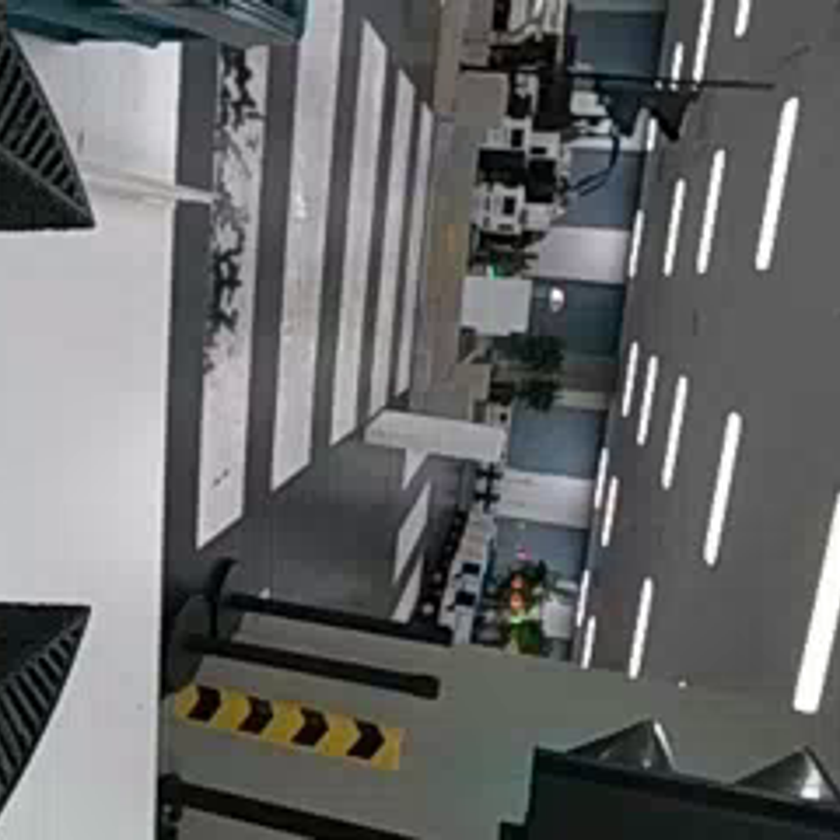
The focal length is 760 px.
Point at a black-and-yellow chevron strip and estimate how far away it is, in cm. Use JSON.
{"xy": [288, 726], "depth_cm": 248.3}
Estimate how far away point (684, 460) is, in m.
7.77
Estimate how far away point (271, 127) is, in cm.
279.6
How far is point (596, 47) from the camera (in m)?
13.06
